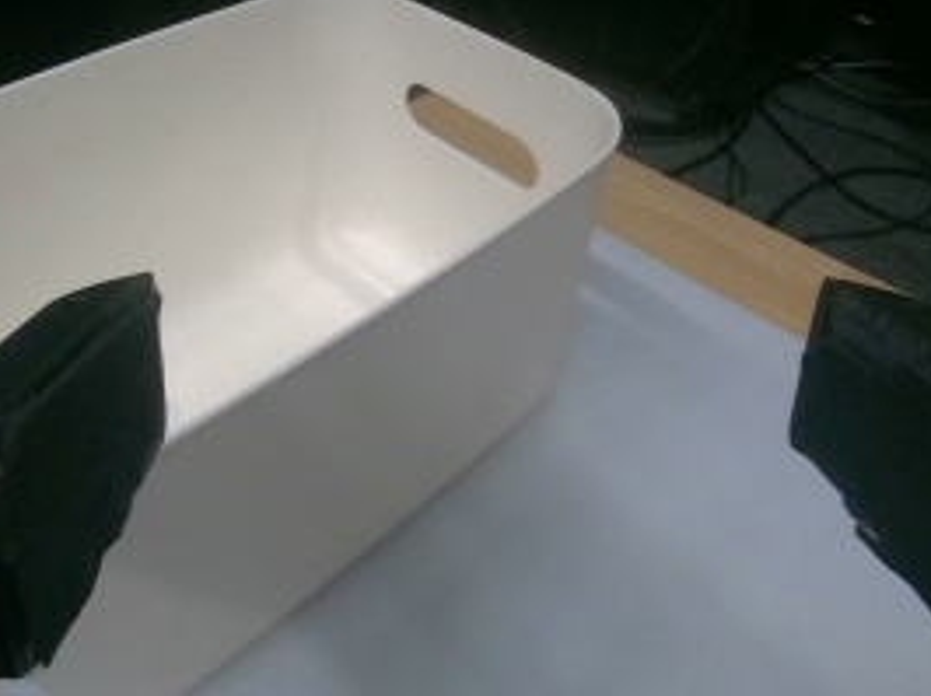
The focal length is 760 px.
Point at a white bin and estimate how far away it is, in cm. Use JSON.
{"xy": [215, 159], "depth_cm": 36.8}
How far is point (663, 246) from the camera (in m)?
0.464
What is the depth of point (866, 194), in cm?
144.7
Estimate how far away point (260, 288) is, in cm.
41.2
